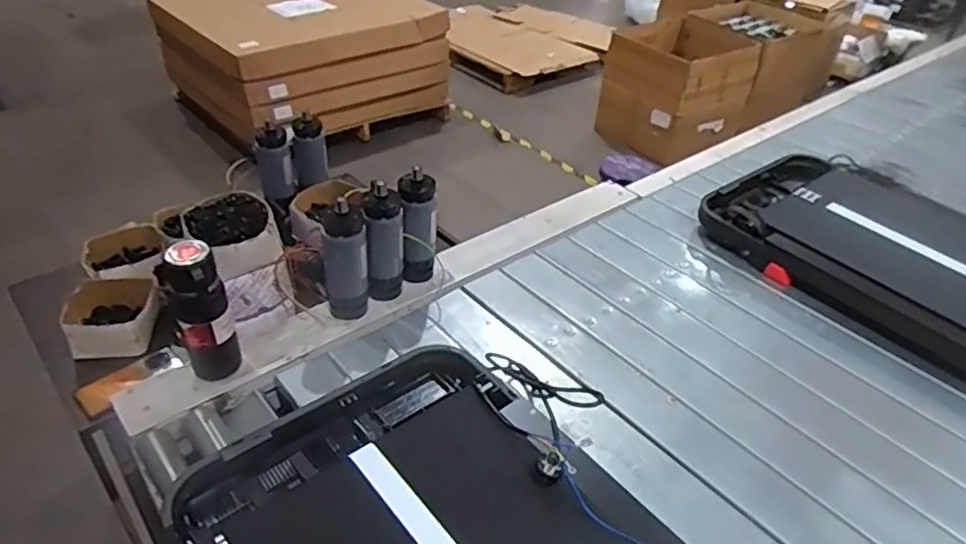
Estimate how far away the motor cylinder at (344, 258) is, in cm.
115.1
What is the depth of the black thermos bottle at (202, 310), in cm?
98.4
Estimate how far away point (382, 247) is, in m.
1.15
